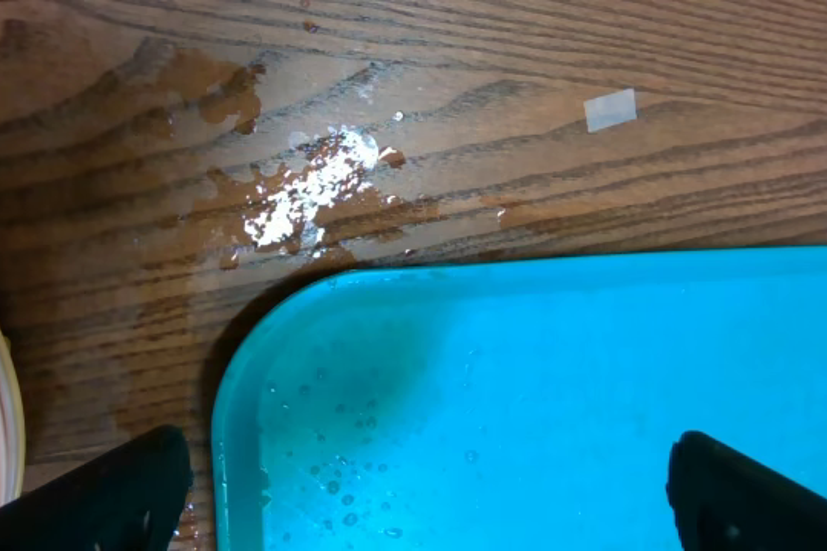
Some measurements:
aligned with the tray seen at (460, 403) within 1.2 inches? Nope
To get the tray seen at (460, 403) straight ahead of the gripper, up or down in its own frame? Down
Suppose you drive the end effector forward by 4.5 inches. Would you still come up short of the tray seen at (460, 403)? Nope
